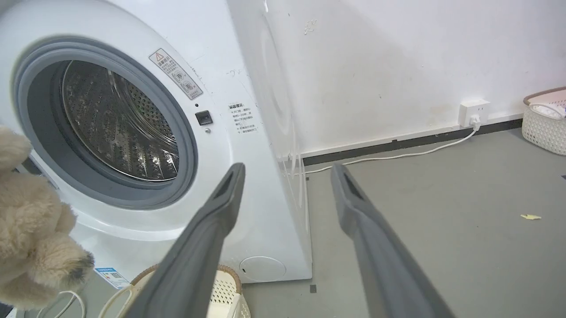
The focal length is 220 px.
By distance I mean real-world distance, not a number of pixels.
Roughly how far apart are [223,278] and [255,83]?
438 mm

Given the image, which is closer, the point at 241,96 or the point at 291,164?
the point at 241,96

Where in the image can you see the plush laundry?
(31, 238)

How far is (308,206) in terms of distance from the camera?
2.588 feet

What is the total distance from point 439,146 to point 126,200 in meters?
1.06

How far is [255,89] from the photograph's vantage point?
0.998ft

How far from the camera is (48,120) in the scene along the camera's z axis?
41.3 cm

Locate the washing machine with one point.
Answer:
[248, 176]

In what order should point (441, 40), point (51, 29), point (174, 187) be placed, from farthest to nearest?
1. point (441, 40)
2. point (174, 187)
3. point (51, 29)

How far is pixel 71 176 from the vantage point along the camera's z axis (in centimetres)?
43.7

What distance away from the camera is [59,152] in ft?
1.42

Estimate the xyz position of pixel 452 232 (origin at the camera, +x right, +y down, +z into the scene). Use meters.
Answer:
(0.465, 0.206, 0.570)

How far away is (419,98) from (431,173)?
0.29 meters

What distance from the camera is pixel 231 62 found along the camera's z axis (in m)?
0.28

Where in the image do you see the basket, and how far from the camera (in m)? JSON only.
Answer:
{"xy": [223, 287], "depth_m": 0.500}

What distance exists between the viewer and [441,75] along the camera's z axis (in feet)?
2.50

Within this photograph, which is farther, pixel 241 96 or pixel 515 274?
pixel 515 274

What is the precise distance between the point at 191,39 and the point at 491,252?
769 millimetres

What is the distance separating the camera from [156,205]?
461mm

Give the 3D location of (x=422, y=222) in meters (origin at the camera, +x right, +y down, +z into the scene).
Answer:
(0.411, 0.192, 0.620)
